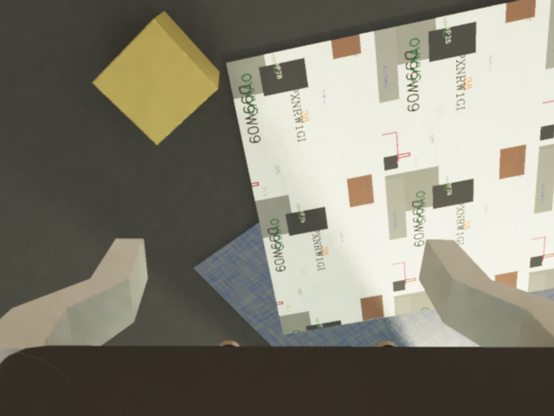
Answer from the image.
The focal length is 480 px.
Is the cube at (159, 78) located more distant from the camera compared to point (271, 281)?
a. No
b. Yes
a.
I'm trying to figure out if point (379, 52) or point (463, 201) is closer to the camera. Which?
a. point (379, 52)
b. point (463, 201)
a.
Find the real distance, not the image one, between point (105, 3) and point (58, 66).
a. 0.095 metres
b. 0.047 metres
b.
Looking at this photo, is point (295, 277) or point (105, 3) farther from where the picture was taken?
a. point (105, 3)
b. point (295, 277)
b.
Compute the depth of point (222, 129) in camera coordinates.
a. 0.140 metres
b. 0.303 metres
b.
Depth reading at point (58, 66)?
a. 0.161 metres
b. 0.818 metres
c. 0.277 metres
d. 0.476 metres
c.
